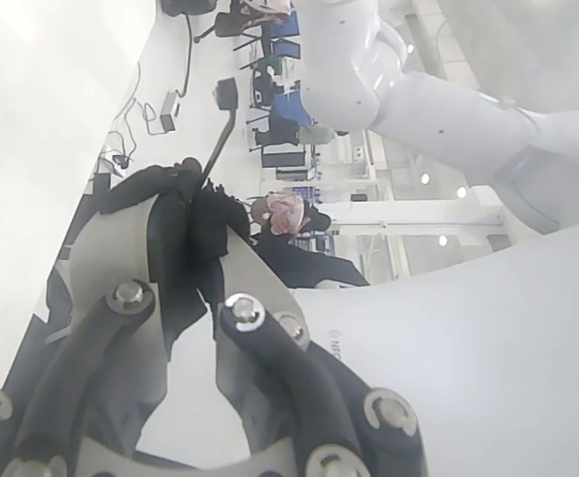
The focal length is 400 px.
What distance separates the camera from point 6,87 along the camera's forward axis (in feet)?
0.918

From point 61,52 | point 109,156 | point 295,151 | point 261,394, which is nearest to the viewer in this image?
point 261,394

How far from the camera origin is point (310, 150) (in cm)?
624.3

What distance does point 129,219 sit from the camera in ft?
0.353

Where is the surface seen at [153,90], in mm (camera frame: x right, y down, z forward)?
(-840, -921, 2266)

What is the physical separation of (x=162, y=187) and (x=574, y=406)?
33.2 cm

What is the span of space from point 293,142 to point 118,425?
5.982 meters

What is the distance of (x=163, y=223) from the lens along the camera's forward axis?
0.111 m

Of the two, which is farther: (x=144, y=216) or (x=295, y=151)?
(x=295, y=151)

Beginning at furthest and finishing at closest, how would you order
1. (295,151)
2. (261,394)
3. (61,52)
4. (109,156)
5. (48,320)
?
1. (295,151)
2. (109,156)
3. (48,320)
4. (61,52)
5. (261,394)

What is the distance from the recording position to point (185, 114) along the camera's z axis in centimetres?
287.2

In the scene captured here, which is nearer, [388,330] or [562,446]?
[562,446]

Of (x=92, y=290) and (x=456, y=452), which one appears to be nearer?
(x=92, y=290)

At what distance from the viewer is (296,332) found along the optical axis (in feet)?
0.306

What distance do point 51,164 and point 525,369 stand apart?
427 millimetres

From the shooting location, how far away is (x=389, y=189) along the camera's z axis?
589.0cm

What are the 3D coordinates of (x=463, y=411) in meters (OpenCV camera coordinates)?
(0.119, 0.125, 0.345)

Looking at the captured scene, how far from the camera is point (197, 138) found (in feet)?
10.260

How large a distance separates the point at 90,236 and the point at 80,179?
13.42 inches

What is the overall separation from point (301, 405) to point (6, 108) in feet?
1.119

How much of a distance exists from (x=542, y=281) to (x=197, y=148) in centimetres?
300.5

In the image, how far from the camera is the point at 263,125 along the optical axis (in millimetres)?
5850

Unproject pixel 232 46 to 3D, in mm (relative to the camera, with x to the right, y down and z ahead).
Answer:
(-665, -2157, 4257)
